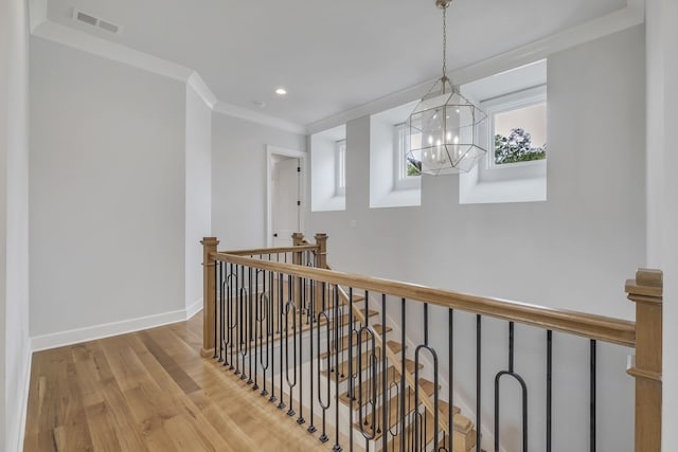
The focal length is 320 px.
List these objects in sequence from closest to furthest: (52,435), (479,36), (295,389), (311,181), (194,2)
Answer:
(52,435) < (194,2) < (479,36) < (295,389) < (311,181)

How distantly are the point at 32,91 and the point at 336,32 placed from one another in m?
2.55

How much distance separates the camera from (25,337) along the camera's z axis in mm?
2389

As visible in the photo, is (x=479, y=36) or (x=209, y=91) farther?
(x=209, y=91)

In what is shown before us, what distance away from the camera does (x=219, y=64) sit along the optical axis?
3328mm

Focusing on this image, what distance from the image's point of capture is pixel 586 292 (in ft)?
8.77

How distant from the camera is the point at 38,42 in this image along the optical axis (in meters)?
2.65

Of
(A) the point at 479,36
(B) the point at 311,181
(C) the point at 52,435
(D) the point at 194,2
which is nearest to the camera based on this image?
(C) the point at 52,435

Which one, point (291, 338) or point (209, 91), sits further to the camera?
point (209, 91)

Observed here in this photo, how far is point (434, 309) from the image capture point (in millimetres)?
3754

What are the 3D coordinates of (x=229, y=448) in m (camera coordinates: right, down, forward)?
(-0.55, 1.11, 1.59)

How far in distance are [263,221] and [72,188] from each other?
7.93 ft

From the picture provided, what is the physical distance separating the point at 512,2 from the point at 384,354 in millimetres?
2653

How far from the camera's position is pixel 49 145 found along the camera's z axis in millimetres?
2711

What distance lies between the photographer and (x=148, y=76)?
3270 millimetres

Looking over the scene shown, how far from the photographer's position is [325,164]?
18.3ft

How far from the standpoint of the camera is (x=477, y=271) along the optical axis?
3363 millimetres

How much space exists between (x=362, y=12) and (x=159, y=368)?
313 centimetres

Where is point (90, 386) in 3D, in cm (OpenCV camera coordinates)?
(-165, 107, 212)

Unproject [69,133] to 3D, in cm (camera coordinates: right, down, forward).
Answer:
(-237, -81, 281)

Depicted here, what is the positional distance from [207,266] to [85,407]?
1.12 meters

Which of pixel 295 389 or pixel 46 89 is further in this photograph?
pixel 295 389

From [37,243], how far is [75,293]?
52cm
